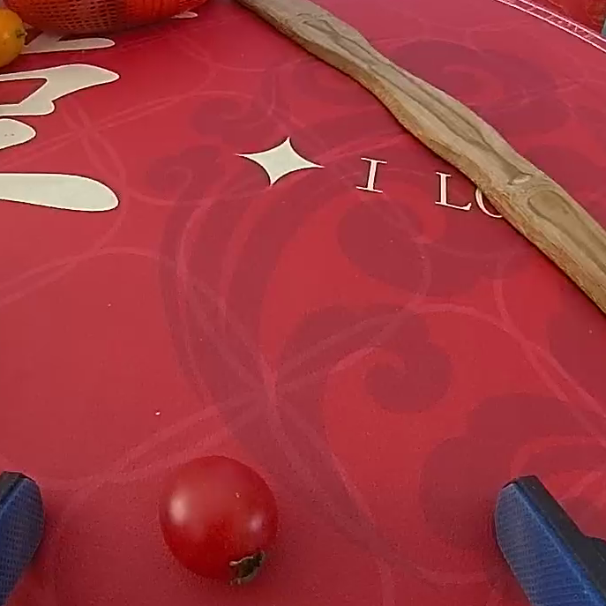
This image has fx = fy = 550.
If the long wooden back-scratcher is the reference, is the red tomato at (215, 505) closer to the camera or farther away?
Closer.
Which direction in the image, down or up, should the long wooden back-scratcher be moved toward the red tomato at (215, 505)?
Down.
From what you can see, is the red tomato at (215, 505) narrow enough to fit between fingers opened to 0.04 m? Return a boolean.
True
For the red tomato at (215, 505) to end up at the long wooden back-scratcher, does it shift right or left?
Right.
